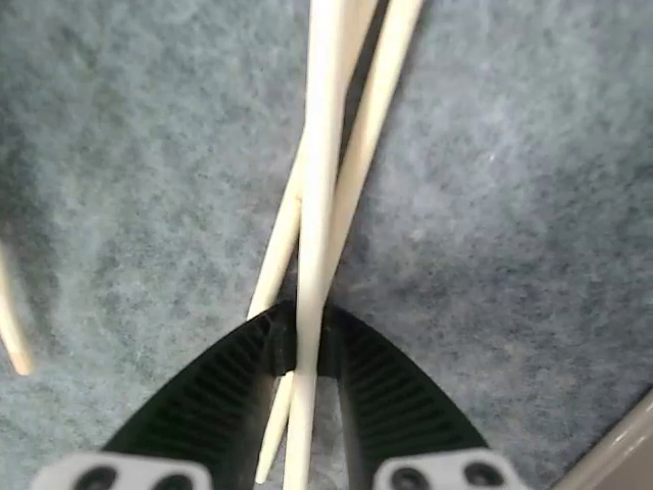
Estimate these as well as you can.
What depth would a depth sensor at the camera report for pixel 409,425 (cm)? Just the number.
8.6
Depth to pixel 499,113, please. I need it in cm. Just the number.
9.0
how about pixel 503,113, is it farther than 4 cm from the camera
yes
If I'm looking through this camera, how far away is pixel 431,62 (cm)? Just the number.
8.6
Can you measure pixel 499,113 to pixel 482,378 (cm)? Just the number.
7.1
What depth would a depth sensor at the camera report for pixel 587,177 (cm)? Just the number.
9.5
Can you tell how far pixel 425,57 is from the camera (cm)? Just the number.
8.6
